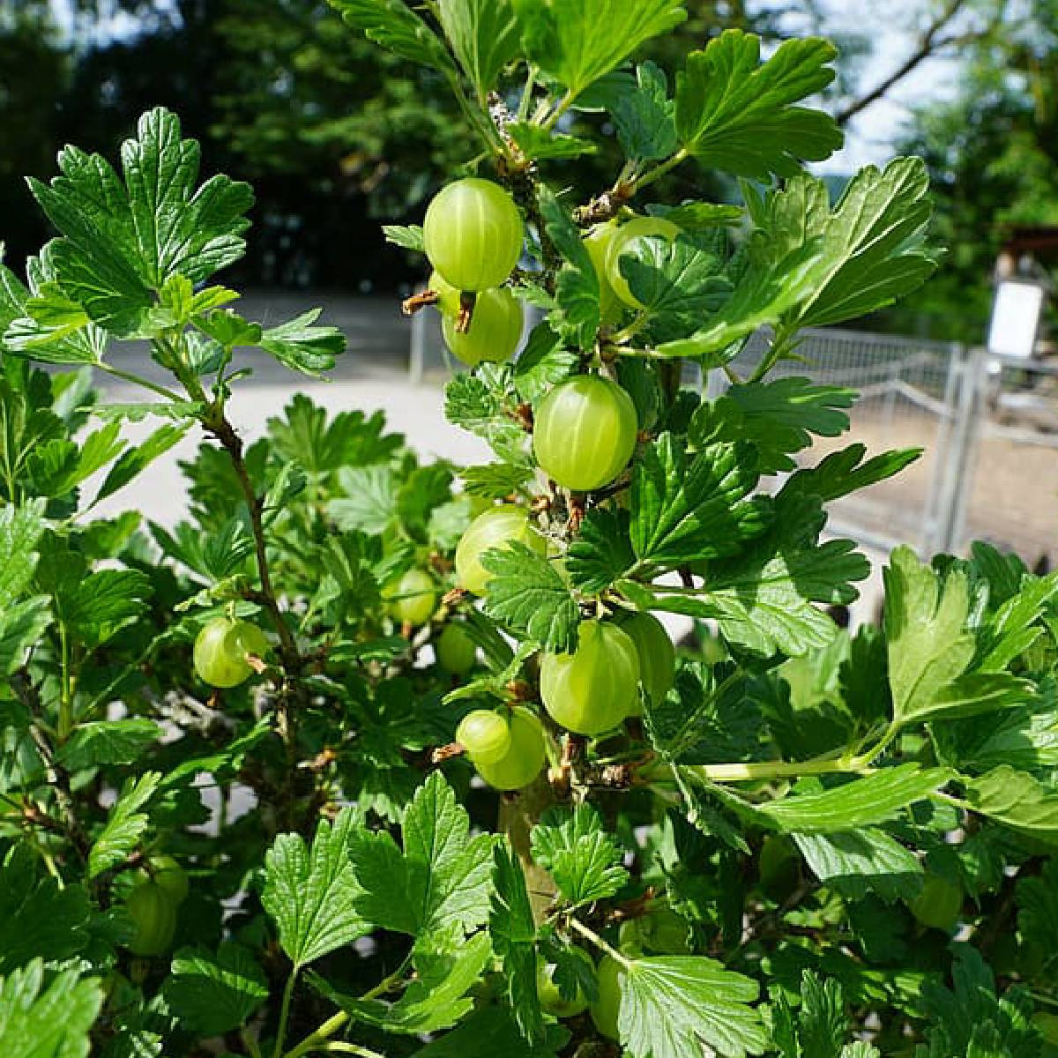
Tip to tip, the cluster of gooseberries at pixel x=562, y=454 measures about 9.9 centimeters.
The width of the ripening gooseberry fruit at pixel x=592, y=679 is 1.8 centimeters.
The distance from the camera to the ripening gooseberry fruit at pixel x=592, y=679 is 26.9 centimeters.
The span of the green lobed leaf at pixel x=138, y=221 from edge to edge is 3.6 centimeters.
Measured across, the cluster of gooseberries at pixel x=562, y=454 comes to 4.5 centimeters.
